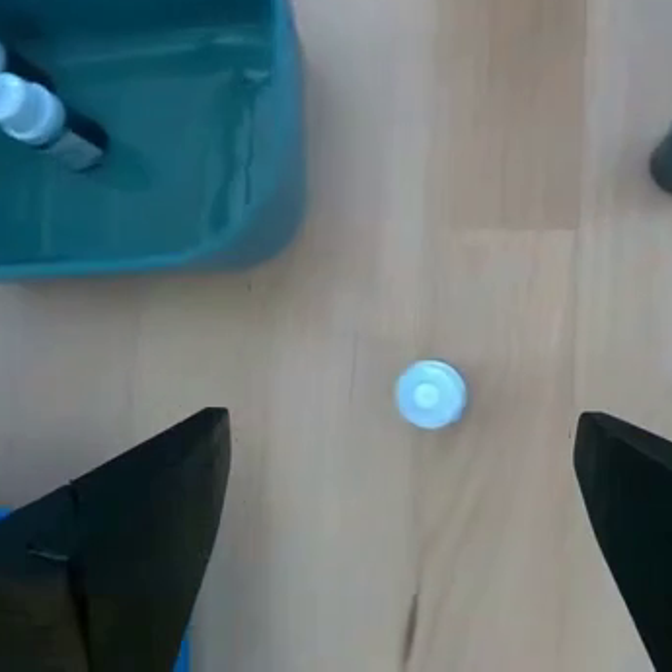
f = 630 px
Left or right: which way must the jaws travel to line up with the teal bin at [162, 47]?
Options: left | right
left
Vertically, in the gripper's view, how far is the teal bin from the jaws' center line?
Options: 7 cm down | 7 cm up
7 cm up
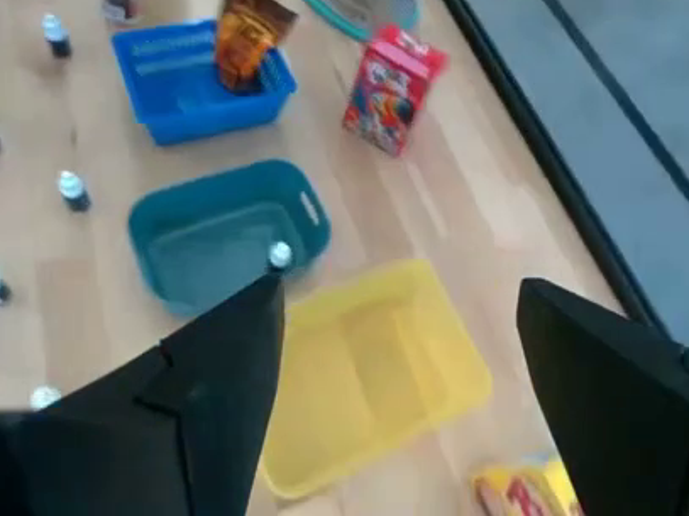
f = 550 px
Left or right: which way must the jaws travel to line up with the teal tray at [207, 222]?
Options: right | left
left
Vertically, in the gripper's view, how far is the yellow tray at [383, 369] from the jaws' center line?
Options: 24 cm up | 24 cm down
24 cm down
